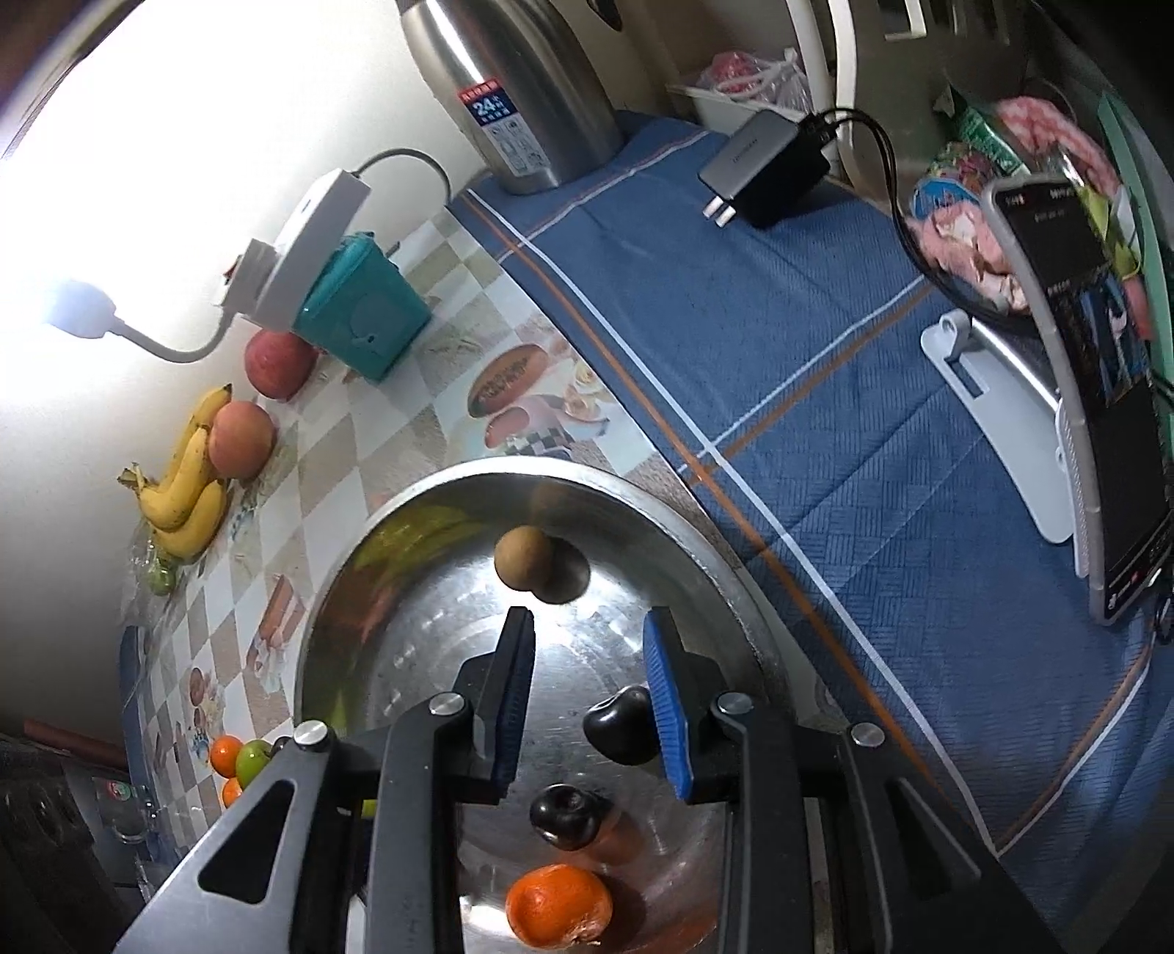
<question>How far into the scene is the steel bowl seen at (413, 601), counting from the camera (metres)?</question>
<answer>Close to 0.215 metres.</answer>
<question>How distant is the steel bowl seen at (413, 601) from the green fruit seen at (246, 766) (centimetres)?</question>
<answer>roughly 17.8 centimetres</answer>
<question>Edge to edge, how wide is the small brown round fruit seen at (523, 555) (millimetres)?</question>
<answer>Maybe 24 millimetres.</answer>
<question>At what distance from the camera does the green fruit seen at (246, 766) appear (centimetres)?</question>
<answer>The depth is 19.1 centimetres.</answer>
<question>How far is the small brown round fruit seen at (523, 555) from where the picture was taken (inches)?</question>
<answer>6.9 inches, roughly.</answer>
